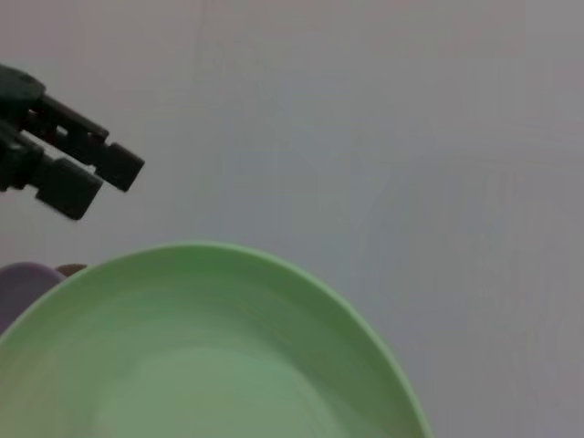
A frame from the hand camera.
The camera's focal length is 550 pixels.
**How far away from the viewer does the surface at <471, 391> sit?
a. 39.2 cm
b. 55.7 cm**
a

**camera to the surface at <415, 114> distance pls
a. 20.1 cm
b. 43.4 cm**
b

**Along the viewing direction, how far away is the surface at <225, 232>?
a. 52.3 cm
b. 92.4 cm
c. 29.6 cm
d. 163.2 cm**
a

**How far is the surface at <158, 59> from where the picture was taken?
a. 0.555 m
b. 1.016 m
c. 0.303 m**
a

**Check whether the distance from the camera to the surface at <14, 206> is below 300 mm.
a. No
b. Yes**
a

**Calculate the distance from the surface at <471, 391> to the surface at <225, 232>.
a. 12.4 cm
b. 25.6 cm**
b

